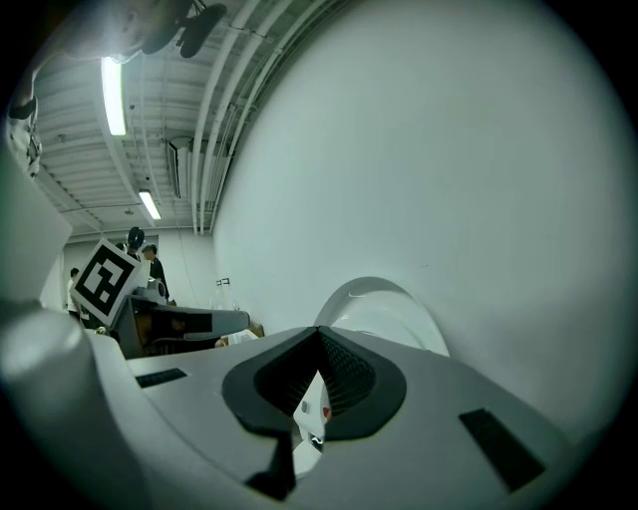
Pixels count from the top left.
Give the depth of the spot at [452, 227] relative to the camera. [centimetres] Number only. 25.6
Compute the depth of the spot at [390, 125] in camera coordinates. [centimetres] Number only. 32.6
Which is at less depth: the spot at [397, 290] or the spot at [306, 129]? spot at [397, 290]
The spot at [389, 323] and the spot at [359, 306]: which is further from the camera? spot at [359, 306]
